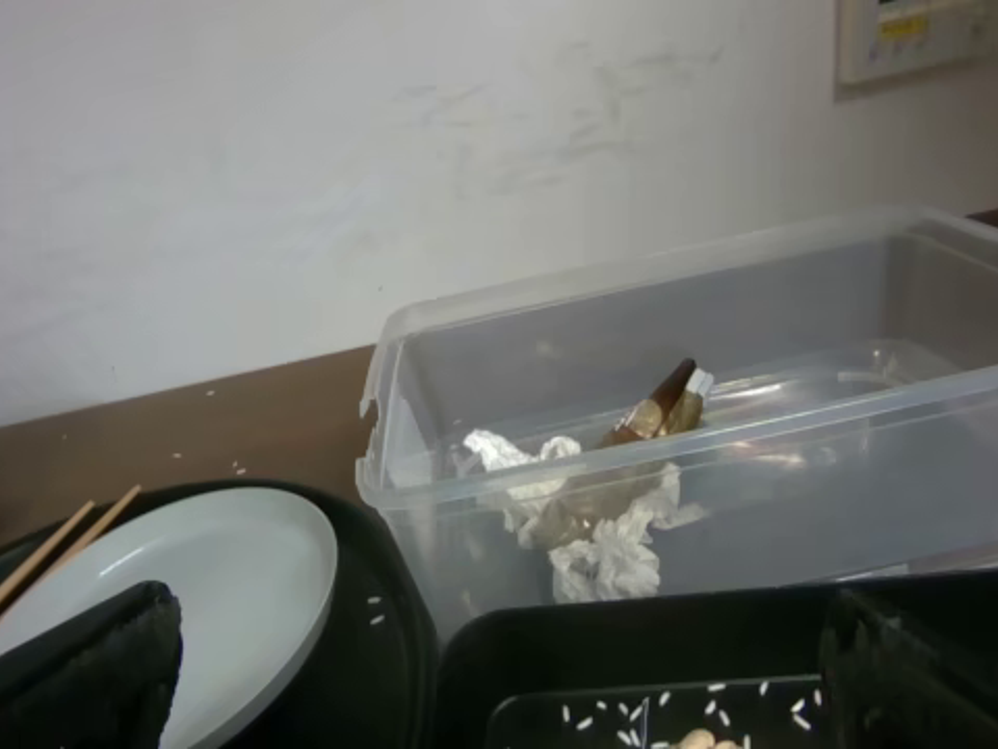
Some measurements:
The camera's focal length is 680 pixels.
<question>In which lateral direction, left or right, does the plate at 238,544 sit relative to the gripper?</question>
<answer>left</answer>
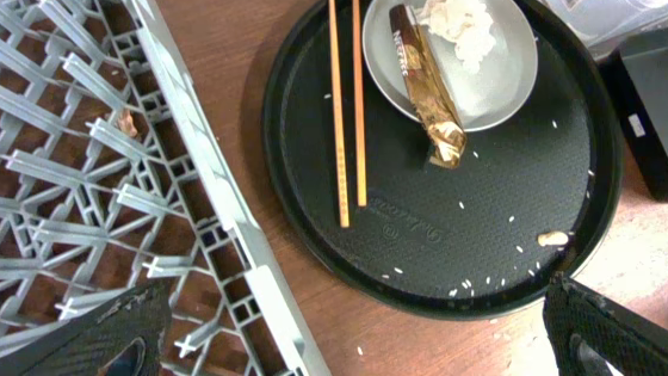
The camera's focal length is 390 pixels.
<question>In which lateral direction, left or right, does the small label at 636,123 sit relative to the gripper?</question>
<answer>right</answer>
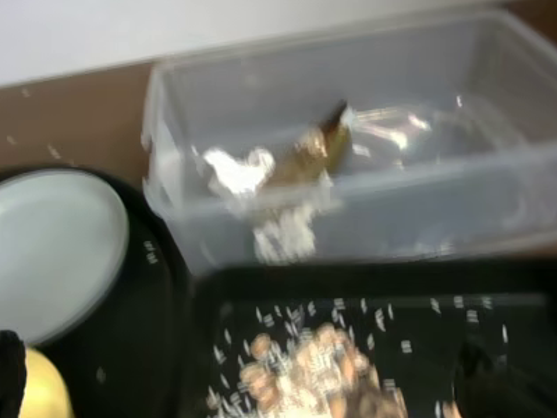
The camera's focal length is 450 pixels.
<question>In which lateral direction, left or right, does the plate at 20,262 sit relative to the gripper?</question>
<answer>left</answer>
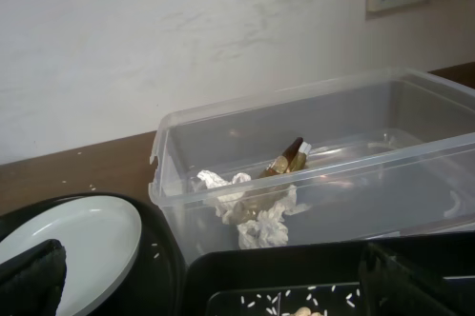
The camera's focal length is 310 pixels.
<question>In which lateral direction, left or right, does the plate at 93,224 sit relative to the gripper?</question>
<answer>left</answer>
